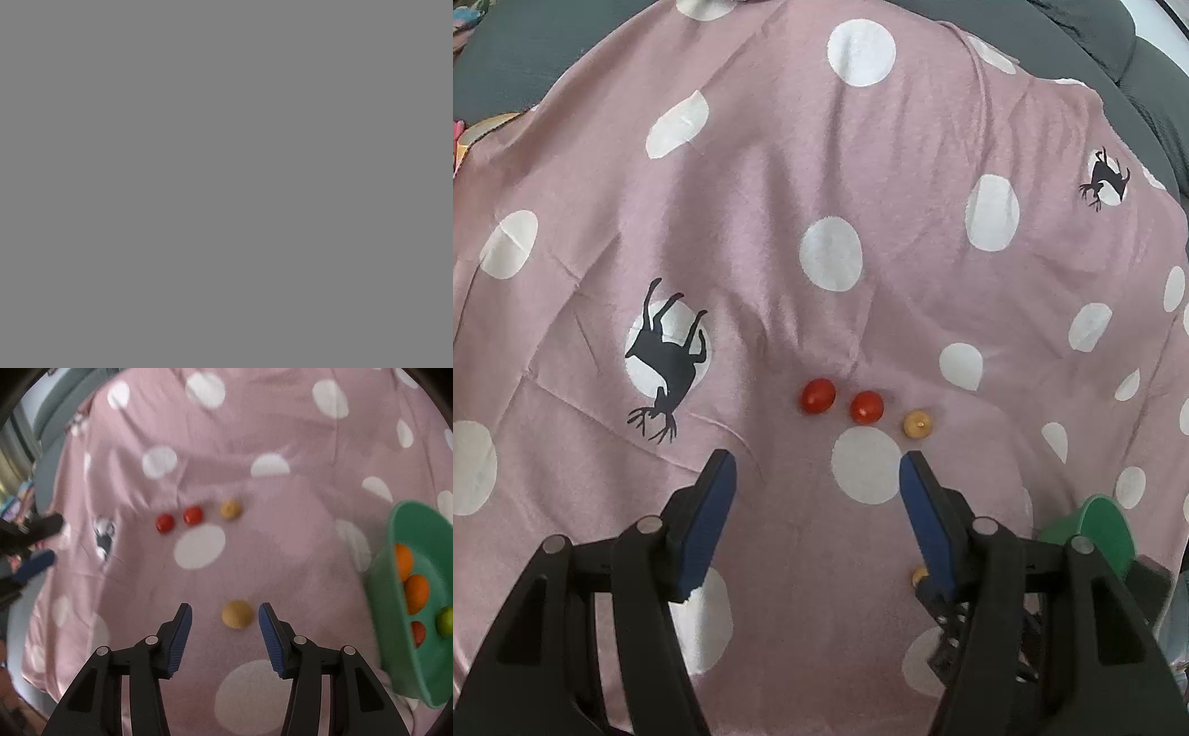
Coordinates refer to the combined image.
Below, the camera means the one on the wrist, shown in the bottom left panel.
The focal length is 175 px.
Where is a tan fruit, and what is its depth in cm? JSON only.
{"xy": [231, 509], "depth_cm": 21.6}
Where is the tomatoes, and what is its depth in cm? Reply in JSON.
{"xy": [165, 522], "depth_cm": 23.4}
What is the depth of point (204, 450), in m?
0.26
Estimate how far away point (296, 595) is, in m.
0.15
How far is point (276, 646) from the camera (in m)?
0.08
